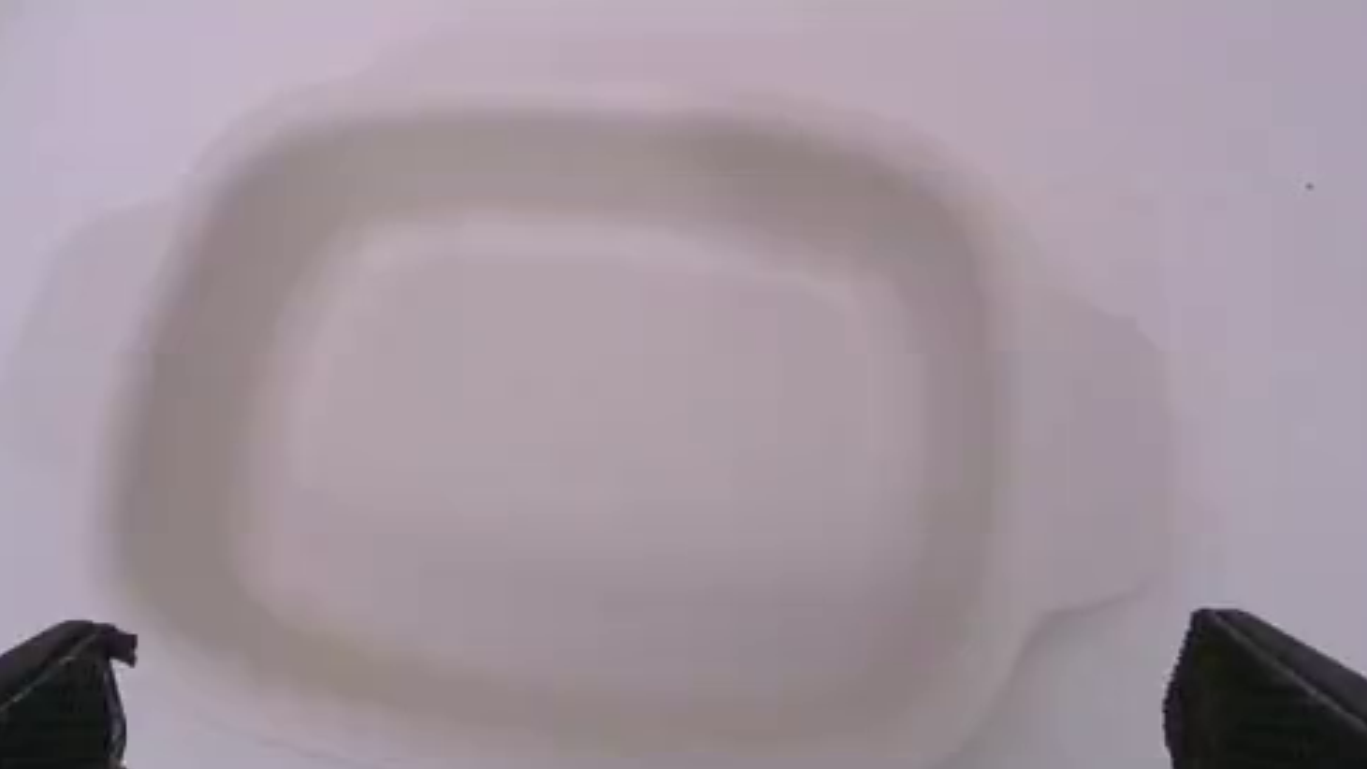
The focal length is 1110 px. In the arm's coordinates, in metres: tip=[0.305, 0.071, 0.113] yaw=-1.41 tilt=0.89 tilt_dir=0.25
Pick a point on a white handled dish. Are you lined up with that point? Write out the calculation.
White handled dish: pixel (588, 433)
Spot straight below the gripper: (732, 732)
Error right in the image ≈ -0.032 m
Error up in the image ≈ 0.066 m
Image right, in the arm's axes = (cos(yaw), sin(yaw)) = (cos(-1.41), sin(-1.41)) = (0.160, -0.987)
Image up, in the arm's axes = (-sin(yaw), cos(yaw)) = (0.987, 0.160)
Move = error right × image right + error up × image up = -0.032 × (0.160, -0.987) + 0.066 × (0.987, 0.160) = (0.060, 0.042) m
Goal = tip + move = (0.305, 0.071) + (0.060, 0.042) = (0.365, 0.113) m
Distance to move = √(0.060² + 0.042²) = 0.073 m
Lined up (within 0.02 m)? 0.073 ≥ 0.02, so no
